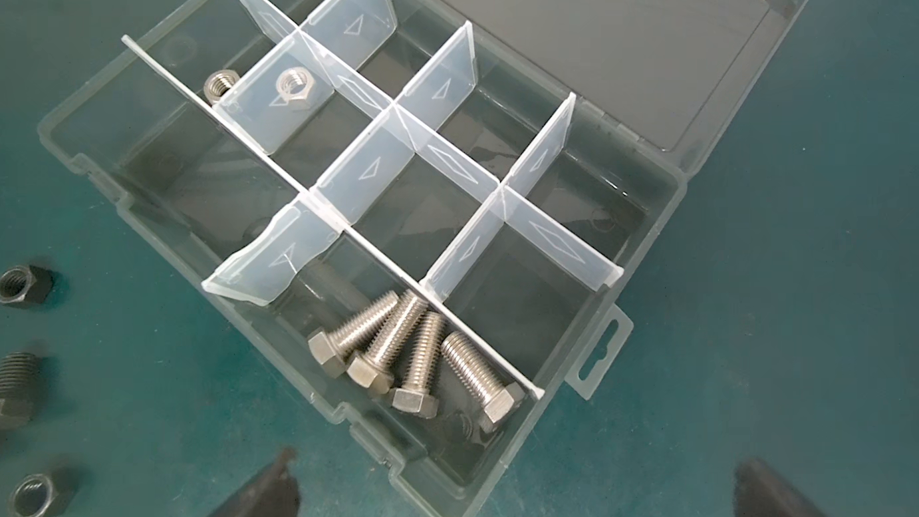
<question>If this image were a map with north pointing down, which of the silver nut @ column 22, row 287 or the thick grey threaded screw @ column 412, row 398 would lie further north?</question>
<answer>The thick grey threaded screw.</answer>
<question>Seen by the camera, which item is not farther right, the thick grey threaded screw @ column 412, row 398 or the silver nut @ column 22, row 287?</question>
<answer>The silver nut.</answer>
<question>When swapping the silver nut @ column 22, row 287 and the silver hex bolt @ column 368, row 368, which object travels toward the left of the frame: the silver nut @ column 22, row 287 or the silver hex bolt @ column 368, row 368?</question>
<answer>The silver hex bolt.</answer>
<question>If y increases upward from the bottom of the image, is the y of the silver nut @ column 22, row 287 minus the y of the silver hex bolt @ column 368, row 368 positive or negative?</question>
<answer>Positive.</answer>
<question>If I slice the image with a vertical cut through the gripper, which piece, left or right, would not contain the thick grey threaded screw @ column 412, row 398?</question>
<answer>Right.</answer>
